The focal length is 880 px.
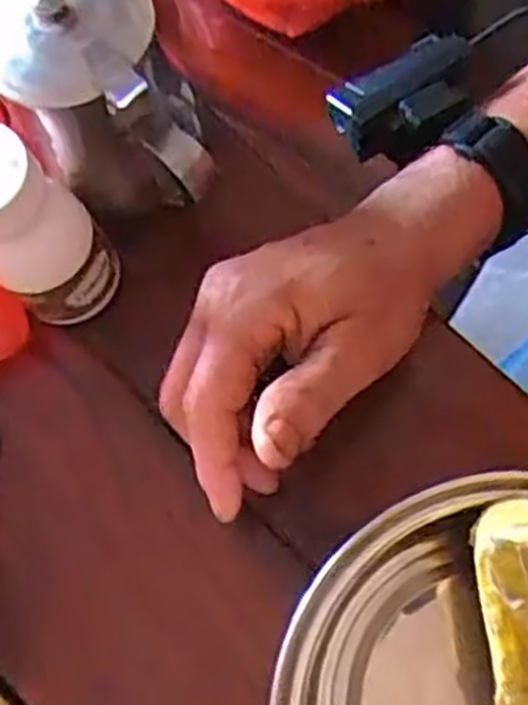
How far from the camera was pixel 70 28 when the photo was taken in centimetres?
34.9

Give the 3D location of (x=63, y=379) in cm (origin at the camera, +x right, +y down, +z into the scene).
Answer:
(-9.4, 1.3, 42.9)

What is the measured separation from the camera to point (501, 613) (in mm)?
284

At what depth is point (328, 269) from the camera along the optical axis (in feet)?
1.133

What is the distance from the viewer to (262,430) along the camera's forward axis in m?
0.311

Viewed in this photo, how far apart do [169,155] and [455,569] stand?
8.15 inches

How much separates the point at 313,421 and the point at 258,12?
502 millimetres

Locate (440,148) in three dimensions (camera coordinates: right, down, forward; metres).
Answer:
(0.079, -0.090, 0.386)

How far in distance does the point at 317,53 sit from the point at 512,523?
581 mm

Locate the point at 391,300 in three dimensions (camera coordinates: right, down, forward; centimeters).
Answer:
(5.1, -2.1, 35.2)

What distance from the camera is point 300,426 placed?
317mm

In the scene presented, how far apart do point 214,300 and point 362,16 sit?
1.634 feet

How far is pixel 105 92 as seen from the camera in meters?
0.344

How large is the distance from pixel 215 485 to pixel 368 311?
0.091 metres

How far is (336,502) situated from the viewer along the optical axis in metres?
0.426

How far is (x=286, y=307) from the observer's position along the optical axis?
33.9cm

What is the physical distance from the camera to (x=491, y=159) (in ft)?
1.241

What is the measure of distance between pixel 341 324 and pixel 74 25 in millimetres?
155
